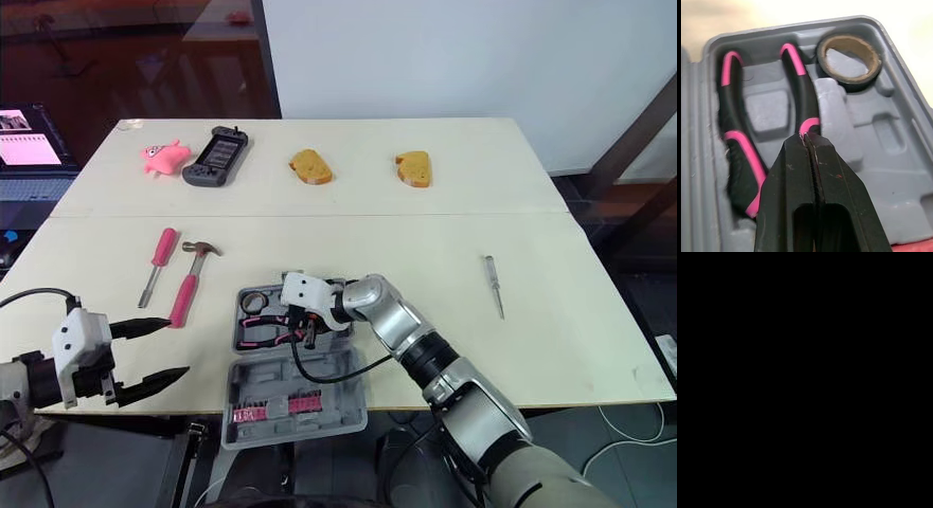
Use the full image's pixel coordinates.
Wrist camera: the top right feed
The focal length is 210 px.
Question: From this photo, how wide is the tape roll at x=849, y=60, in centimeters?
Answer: 4.1 cm

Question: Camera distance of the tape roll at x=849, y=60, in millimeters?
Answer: 134 mm

